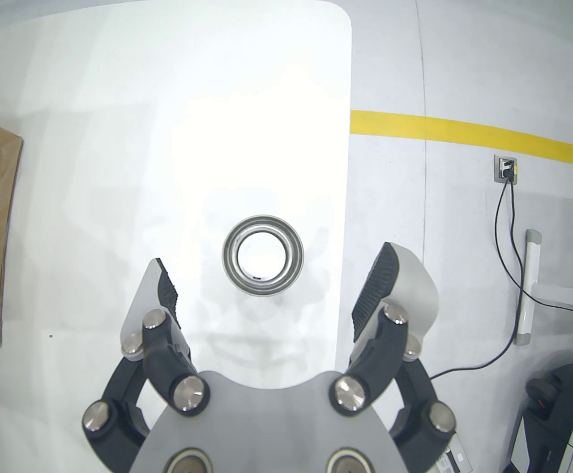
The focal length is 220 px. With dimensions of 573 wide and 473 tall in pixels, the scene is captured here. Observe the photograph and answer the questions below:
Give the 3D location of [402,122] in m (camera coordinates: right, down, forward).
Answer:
(0.474, -0.426, 0.770)

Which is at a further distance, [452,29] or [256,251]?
[452,29]

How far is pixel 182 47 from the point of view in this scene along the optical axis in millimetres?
208

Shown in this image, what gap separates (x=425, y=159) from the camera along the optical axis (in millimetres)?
759

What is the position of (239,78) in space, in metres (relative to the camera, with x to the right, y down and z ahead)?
(-0.036, -0.157, 0.209)

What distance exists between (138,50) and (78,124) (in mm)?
98

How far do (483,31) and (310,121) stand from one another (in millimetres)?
1339

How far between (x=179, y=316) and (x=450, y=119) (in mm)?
1090

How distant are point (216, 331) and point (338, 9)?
353 mm

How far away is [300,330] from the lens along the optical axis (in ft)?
0.675

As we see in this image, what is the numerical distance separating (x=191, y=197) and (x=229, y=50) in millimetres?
155

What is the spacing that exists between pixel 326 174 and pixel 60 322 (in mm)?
301

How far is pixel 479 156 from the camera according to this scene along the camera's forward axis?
75.9cm

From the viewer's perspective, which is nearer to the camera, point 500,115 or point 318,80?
point 318,80

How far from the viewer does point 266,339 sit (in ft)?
0.677

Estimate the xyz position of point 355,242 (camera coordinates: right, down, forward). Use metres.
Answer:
(0.273, 0.021, 0.744)

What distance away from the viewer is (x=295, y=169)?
0.208m

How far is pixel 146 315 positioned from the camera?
0.267 feet

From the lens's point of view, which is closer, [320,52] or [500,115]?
[320,52]

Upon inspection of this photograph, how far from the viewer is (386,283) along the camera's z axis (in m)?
0.085

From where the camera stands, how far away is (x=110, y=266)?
21.0 cm
